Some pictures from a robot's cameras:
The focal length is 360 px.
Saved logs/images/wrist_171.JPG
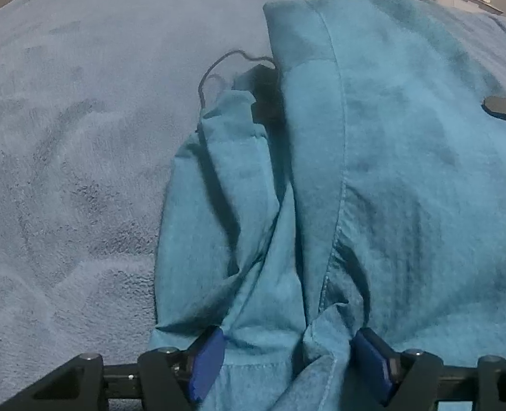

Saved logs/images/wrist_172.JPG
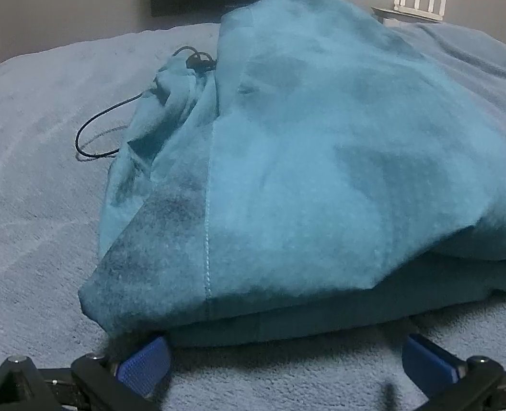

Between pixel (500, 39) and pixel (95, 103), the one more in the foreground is pixel (95, 103).
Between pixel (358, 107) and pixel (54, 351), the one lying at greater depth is pixel (358, 107).
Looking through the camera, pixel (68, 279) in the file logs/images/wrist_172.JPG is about 0.193m away.
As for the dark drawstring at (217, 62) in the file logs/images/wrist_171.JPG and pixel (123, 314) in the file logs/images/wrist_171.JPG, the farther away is the dark drawstring at (217, 62) in the file logs/images/wrist_171.JPG.
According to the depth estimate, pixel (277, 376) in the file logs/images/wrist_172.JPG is 0.156m from the camera.
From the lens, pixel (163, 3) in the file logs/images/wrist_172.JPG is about 1.514m away.
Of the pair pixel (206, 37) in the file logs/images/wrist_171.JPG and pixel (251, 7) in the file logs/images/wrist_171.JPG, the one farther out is pixel (251, 7) in the file logs/images/wrist_171.JPG.
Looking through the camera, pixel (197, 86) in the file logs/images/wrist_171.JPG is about 0.322m away.
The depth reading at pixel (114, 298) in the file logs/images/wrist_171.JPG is 0.170m.
